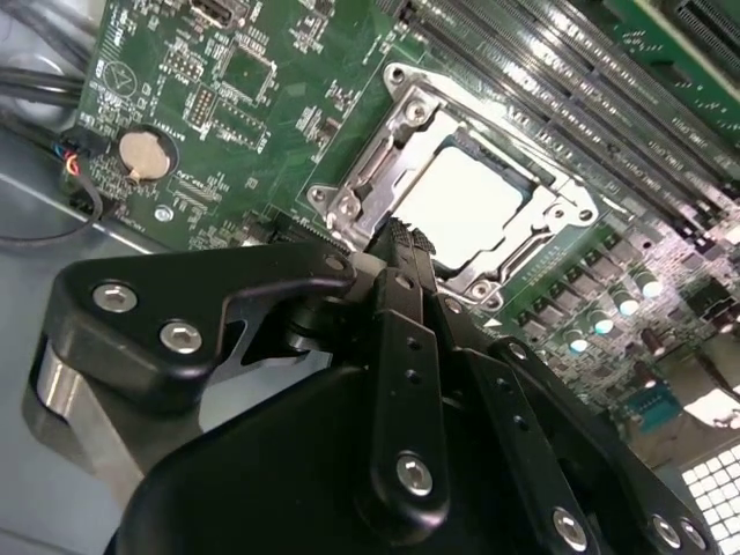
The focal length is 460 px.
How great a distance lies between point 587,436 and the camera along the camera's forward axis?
94mm

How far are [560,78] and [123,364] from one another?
0.158 metres

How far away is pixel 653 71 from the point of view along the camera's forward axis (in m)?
0.146

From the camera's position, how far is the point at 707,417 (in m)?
0.205

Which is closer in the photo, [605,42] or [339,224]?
[605,42]

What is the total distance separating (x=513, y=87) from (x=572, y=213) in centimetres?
5.6

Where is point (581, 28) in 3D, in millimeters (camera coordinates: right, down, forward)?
(69, -80, 146)

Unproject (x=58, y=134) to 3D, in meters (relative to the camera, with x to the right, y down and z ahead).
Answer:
(-0.136, -0.062, 0.199)

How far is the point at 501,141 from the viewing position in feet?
0.557

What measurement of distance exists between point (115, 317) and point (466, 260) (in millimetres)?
151

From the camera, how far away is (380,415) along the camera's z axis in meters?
0.070

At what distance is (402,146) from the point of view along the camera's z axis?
17.0 centimetres

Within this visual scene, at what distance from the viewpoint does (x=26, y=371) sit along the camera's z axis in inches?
5.58

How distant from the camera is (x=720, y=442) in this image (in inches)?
8.16

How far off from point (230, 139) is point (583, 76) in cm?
13.0

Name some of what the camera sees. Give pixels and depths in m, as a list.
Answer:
- cpu cover (542, 208): 0.179 m

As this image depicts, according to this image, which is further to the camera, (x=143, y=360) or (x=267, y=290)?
(x=267, y=290)

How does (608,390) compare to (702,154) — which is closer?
(702,154)
